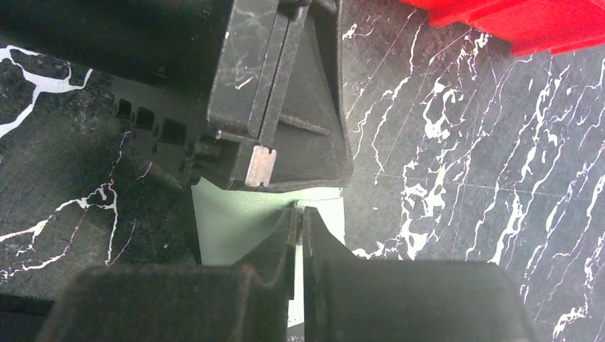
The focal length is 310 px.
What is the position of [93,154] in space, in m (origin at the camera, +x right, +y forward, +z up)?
(-0.094, 0.138, 0.009)

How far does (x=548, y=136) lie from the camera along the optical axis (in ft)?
0.924

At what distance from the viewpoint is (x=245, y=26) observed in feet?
0.204

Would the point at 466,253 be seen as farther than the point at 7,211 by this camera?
Yes

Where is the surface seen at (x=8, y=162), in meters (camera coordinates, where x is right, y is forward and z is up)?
(-0.121, 0.126, 0.005)

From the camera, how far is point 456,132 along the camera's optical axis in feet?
0.759

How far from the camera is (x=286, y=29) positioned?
0.074m

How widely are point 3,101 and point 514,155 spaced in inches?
13.16

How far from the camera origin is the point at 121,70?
7.2cm

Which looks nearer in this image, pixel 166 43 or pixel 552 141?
pixel 166 43

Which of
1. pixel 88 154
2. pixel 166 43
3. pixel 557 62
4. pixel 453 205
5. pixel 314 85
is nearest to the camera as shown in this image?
pixel 166 43

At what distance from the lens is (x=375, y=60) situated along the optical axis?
194 millimetres

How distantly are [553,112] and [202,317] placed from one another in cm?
35.5

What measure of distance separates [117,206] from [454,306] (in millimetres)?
153

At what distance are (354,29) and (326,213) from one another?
0.370 ft

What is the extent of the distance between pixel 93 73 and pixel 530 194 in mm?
339

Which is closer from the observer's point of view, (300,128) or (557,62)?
(300,128)

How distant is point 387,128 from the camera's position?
0.668ft

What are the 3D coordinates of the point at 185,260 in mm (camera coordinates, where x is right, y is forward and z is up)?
(-61, 160, -45)

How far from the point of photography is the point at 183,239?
0.520ft

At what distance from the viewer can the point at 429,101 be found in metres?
0.216

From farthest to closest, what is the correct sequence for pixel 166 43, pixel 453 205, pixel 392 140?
pixel 453 205 → pixel 392 140 → pixel 166 43

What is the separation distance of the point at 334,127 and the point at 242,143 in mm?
75
